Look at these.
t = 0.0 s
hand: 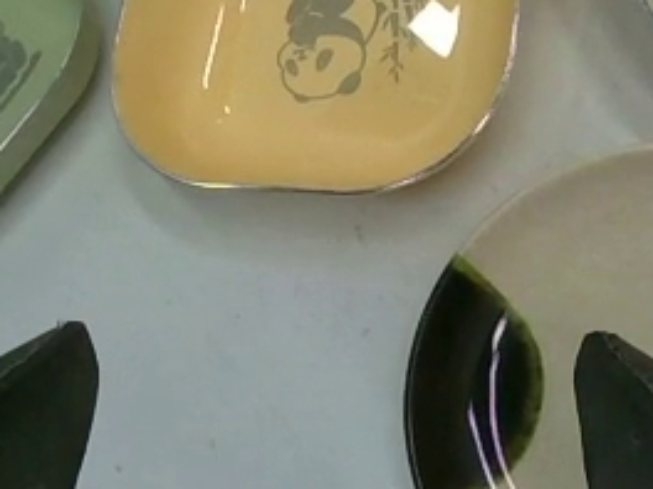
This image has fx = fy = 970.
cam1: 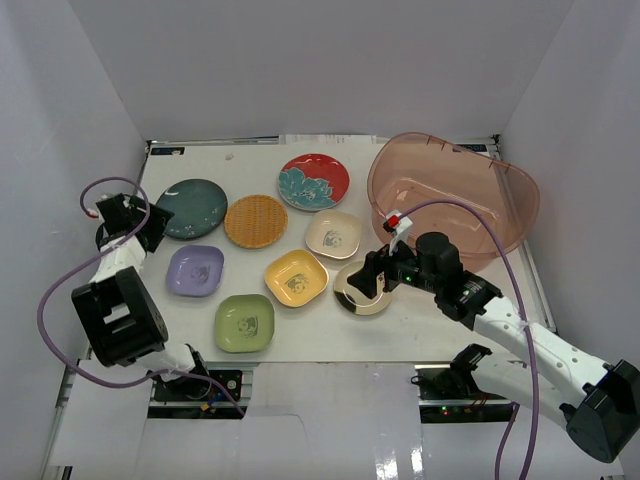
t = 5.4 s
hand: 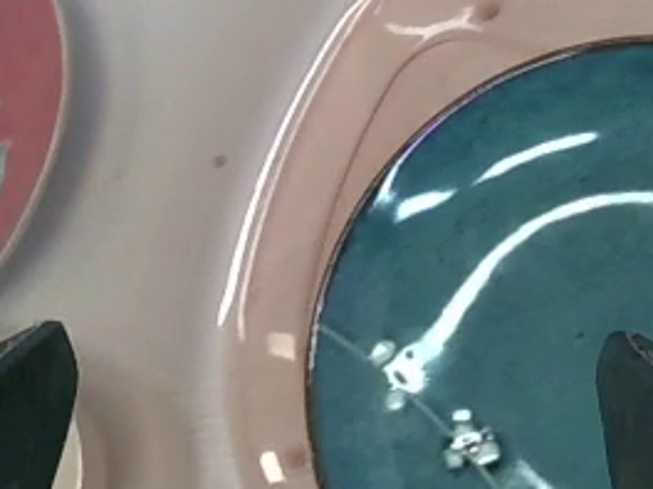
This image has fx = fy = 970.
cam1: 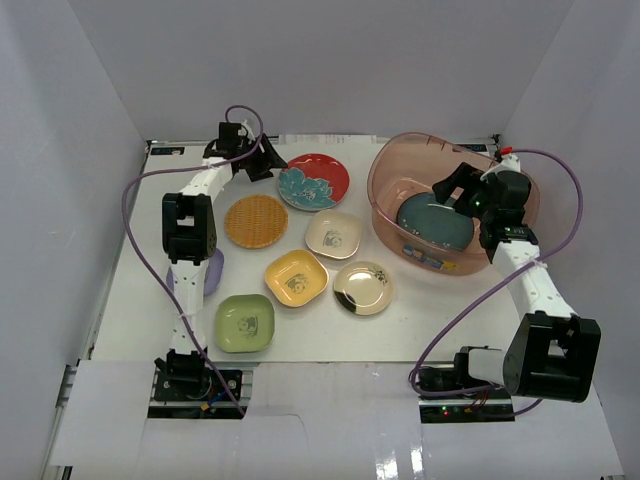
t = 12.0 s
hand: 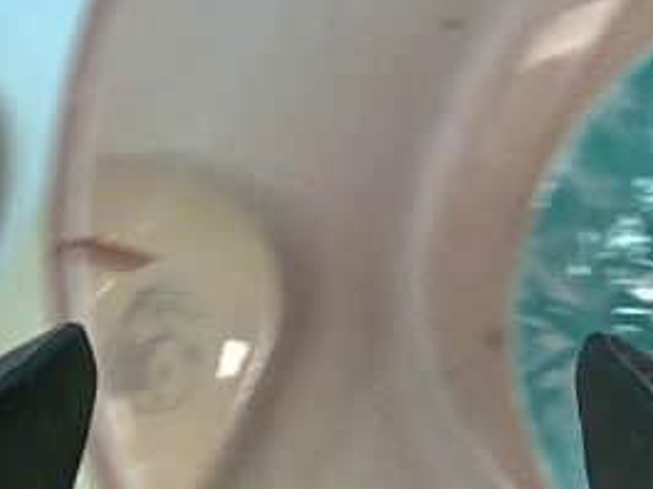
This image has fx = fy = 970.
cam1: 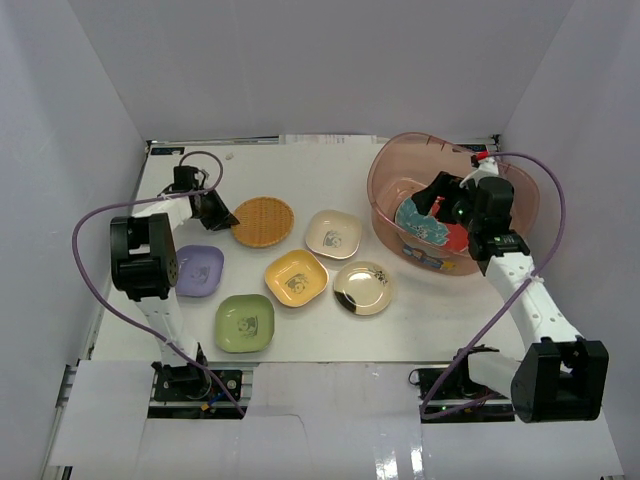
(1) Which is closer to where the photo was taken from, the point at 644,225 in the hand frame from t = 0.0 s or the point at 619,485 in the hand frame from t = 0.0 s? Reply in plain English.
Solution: The point at 619,485 in the hand frame from t = 0.0 s, it seems.
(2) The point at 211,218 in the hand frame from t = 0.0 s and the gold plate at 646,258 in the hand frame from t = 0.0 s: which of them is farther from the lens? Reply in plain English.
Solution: I'd go with the point at 211,218 in the hand frame from t = 0.0 s.
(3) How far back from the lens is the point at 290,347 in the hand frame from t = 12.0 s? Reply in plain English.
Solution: Looks like 38.8 cm.
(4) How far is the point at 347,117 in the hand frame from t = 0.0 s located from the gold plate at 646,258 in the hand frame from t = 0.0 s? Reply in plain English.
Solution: About 11.3 cm apart.
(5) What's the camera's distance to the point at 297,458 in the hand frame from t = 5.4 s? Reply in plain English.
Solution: 36.5 cm, roughly.
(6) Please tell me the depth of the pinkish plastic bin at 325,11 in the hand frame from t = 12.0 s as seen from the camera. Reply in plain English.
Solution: About 42.3 cm from the camera.
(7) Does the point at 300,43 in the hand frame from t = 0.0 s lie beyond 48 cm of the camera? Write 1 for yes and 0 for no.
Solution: 0
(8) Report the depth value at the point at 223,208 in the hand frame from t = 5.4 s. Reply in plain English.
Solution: It's roughly 40.9 cm from the lens.
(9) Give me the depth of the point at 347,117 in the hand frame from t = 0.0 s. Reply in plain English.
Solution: It's about 33.6 cm away.
